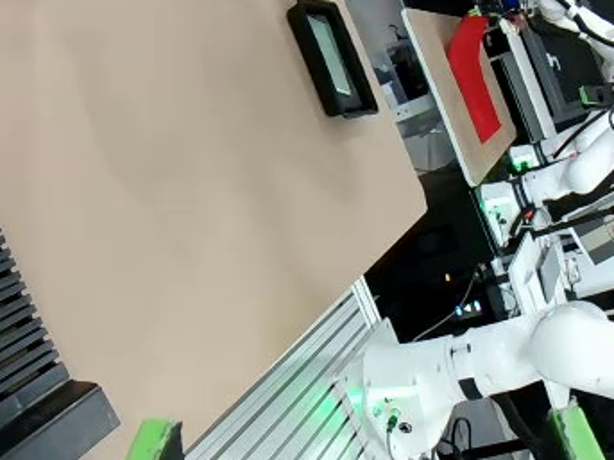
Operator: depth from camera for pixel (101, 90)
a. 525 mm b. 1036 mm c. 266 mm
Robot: a.
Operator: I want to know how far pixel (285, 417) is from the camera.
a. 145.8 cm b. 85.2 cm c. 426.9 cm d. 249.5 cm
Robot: b.
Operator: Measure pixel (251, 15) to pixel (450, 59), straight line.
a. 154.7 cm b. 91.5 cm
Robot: a.
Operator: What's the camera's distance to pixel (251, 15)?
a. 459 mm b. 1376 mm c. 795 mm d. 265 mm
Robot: c.
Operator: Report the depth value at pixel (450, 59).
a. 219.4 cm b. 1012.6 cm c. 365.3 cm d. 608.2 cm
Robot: a.
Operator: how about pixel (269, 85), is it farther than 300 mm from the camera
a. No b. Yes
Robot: b.
